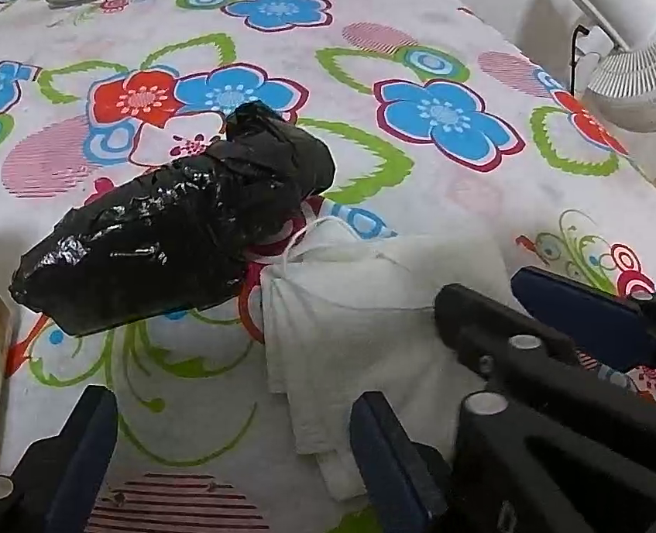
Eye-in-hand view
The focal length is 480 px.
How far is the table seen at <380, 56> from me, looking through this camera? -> approximately 11.3 in
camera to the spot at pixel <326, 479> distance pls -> approximately 4.8 in
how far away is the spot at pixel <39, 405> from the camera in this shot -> approximately 4.9 in
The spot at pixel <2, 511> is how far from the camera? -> approximately 2.1 in
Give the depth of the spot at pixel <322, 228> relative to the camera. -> approximately 5.9 in
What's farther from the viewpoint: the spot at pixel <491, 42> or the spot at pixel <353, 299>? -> the spot at pixel <491, 42>
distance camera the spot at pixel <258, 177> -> approximately 5.4 in
